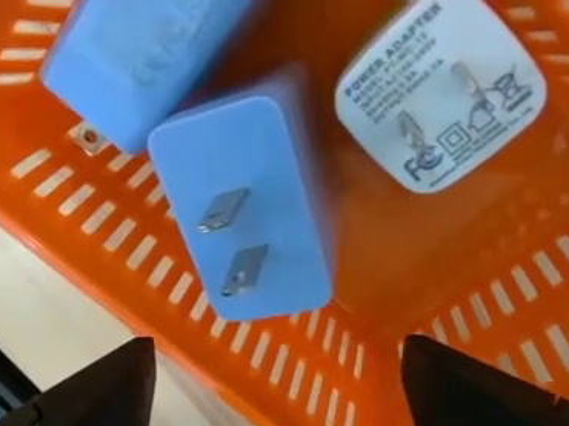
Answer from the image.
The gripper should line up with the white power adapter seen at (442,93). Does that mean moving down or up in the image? up
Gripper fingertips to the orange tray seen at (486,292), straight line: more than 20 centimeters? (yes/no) no
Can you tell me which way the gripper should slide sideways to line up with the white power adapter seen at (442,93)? right
